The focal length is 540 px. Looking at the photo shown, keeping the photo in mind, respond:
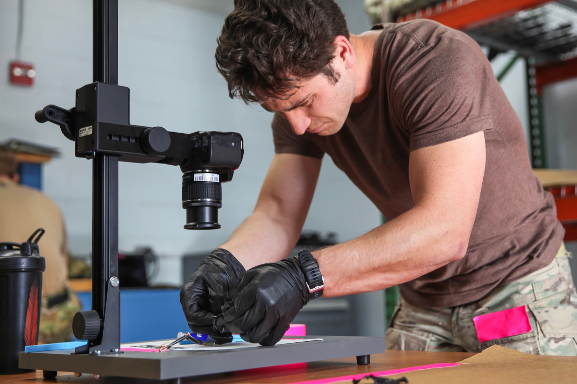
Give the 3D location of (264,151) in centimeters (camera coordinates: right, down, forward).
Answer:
(-19, -32, 431)

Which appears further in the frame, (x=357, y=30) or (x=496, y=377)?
(x=357, y=30)

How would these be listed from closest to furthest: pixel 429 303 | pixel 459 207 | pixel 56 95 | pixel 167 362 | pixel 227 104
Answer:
pixel 167 362
pixel 459 207
pixel 429 303
pixel 56 95
pixel 227 104

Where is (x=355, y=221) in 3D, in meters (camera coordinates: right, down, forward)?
(0.47, 0.20, 3.77)

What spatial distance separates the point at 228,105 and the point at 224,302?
3492mm

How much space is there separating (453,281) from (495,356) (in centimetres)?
33

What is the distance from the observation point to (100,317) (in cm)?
70

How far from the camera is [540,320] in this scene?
3.34 ft

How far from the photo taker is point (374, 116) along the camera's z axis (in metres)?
1.12

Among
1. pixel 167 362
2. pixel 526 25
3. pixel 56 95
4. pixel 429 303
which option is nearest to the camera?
pixel 167 362

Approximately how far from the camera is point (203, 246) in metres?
3.91

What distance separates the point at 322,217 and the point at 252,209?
1.77 ft

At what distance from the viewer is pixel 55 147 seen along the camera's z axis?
3459 mm

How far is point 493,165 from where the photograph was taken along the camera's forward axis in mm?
1033

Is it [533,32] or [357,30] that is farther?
[357,30]

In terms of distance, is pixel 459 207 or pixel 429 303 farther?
pixel 429 303

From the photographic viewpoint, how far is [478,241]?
3.48ft

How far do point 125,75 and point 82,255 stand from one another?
4.24 feet

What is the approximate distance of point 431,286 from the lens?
1.15m

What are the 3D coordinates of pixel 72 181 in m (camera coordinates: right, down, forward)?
(-1.37, -0.07, 3.44)

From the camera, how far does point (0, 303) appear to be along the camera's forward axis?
0.81 meters

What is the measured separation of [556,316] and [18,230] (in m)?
1.94

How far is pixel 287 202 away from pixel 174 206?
8.94 ft
